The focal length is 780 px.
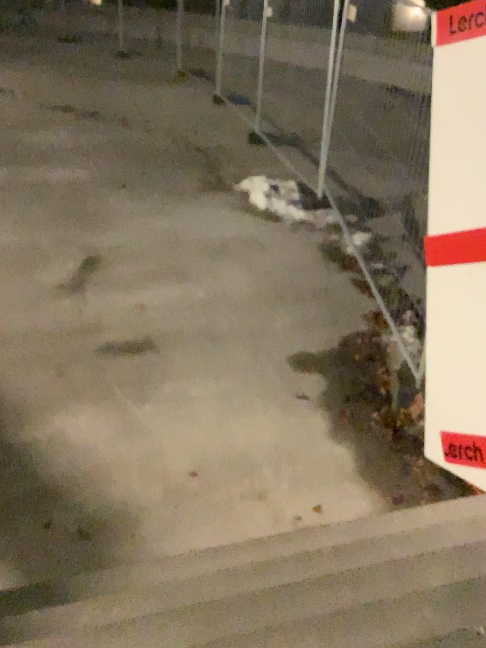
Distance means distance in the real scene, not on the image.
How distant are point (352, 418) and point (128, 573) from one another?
5.82 ft

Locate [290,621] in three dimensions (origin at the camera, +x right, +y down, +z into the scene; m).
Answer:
(0.13, 0.79, 2.12)

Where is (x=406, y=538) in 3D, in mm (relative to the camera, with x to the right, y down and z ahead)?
(551, 720, 2688)

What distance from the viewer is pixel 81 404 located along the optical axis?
13.5ft

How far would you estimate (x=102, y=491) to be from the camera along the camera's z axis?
352 cm

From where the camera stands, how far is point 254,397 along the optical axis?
4.32 m

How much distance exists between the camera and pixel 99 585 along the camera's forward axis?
2.64 m

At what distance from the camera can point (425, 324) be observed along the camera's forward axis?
12.6ft

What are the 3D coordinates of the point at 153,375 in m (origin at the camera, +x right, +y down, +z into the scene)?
(-0.51, 0.29, 4.44)

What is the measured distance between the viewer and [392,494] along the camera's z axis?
11.8 ft

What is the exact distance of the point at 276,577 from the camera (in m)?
2.51

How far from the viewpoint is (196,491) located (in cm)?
356

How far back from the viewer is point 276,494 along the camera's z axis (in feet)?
11.6
